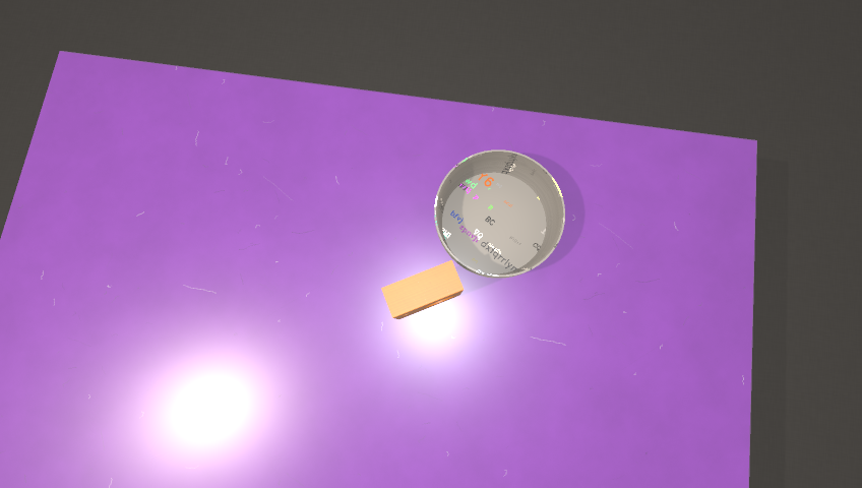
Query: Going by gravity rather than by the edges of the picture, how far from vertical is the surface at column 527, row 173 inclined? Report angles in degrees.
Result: 10
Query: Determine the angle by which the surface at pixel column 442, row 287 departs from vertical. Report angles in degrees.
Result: 90
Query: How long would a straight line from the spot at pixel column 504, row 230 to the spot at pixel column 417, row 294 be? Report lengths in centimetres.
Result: 13.1
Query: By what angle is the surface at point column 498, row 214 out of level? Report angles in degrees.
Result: 0
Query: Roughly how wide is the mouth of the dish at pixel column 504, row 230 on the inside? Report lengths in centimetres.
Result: 12.3
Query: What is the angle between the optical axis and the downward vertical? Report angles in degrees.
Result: 10
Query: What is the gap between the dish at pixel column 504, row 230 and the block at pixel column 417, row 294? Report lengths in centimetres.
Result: 0.5
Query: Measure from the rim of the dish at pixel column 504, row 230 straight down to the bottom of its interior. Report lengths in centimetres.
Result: 4.5
